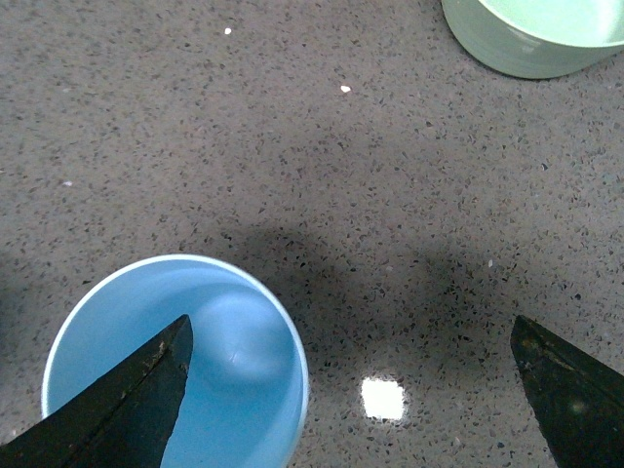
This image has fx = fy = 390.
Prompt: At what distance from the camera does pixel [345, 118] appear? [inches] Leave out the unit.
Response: 8.1

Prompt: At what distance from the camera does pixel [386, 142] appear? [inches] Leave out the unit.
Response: 8.0

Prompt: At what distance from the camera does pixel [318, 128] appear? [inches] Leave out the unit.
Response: 8.0

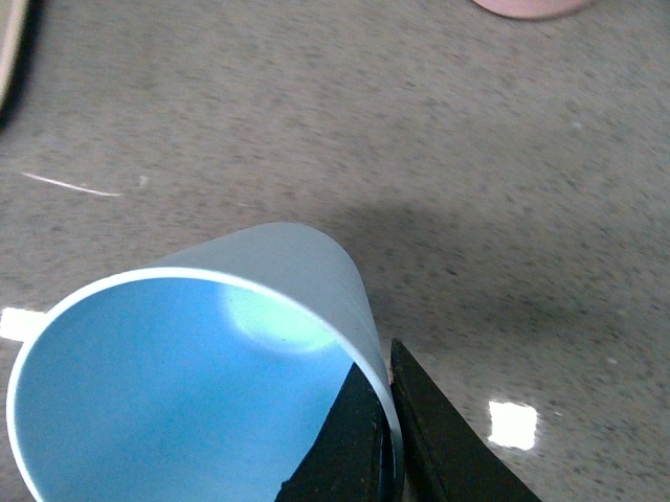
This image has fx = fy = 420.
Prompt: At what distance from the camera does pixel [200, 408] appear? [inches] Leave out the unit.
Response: 5.4

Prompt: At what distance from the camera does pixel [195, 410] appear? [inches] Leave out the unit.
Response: 5.3

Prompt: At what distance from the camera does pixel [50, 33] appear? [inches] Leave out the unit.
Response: 12.2

